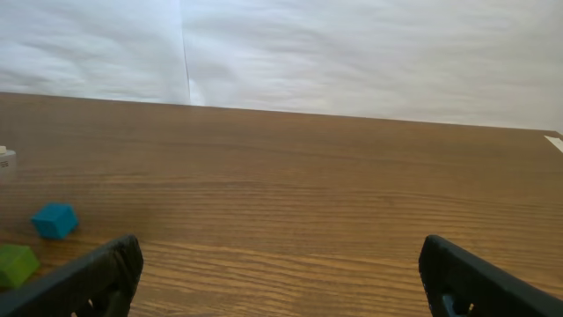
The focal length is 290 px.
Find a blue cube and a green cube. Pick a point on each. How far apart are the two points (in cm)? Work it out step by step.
Blue cube: at (55, 220), depth: about 30.3 cm
Green cube: at (18, 260), depth: about 25.6 cm
Difference across the image: about 2.6 cm
Depth difference = 30.3 - 25.6 = 4.7 cm
Total distance = sqrt(difference across the image^2 + depth difference^2) = sqrt(2.6^2 + 4.7^2) = 5.4 cm
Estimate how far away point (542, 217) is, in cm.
37.9
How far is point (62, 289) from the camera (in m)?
0.068
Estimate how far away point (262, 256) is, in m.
0.307
